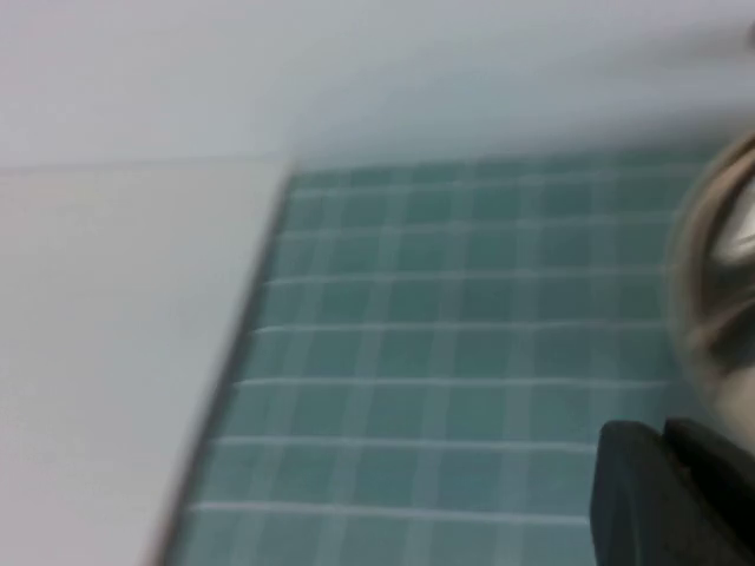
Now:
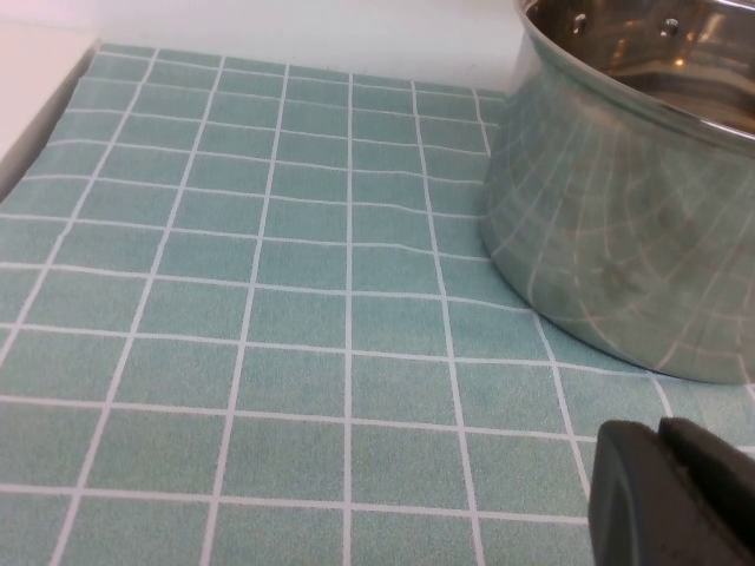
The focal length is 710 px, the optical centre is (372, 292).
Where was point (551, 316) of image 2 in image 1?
out of view
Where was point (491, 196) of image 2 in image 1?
hidden
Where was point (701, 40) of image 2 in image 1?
out of view
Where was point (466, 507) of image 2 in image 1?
out of view
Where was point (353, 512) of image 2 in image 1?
out of view
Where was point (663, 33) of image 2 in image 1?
out of view
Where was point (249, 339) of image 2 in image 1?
out of view
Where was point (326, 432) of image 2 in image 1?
out of view
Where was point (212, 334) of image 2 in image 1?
out of view
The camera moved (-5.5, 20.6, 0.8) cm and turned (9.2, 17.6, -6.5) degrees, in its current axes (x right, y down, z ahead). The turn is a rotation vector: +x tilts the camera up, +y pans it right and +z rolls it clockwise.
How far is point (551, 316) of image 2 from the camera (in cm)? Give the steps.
In image 1: out of view, so can't triangulate
Estimated depth ~ 36.5 cm
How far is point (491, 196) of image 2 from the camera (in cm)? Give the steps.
In image 1: hidden, so can't triangulate
Estimated depth ~ 39.6 cm
